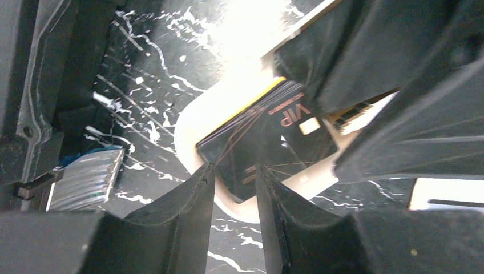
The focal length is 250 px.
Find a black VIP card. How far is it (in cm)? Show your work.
Position in the image: (276, 136)
Edges: (222, 180), (316, 109)
Span in pixels = sqrt((316 - 222)^2 + (180 - 109)^2) = 118 px
Actual span: about 8.5 cm
Depth = focal length * actual span / span in pixels = 250 * 8.5 / 118 = 18.0 cm
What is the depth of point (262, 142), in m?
0.17
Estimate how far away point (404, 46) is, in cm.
14.1
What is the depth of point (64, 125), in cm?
20.7
